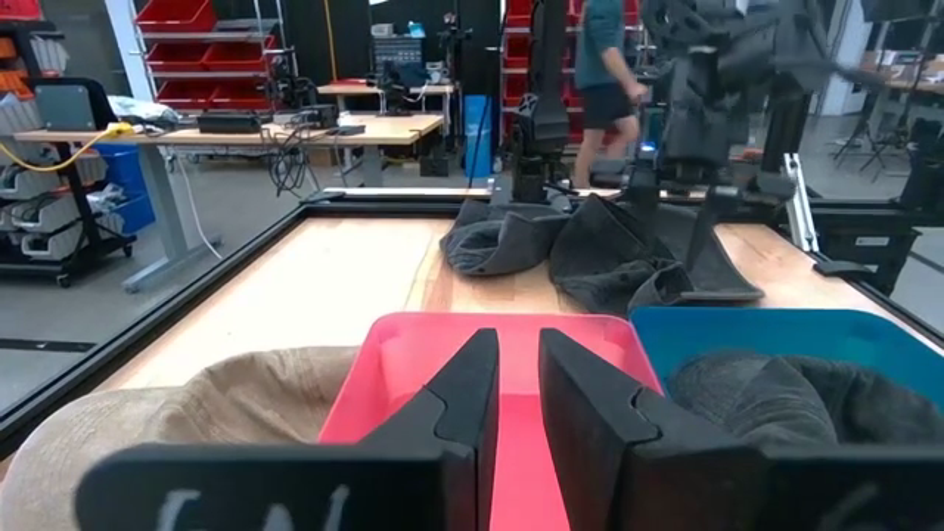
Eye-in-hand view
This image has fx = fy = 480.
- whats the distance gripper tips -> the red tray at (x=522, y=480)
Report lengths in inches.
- 8.5 in.
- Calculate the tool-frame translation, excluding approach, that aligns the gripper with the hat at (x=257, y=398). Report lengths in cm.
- Left by 16.2 cm, down by 14.0 cm.
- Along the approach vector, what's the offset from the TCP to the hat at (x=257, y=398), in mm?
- 181 mm.
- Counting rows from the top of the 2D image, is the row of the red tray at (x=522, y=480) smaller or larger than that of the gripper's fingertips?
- Larger.
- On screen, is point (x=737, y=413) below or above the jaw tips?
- Below.
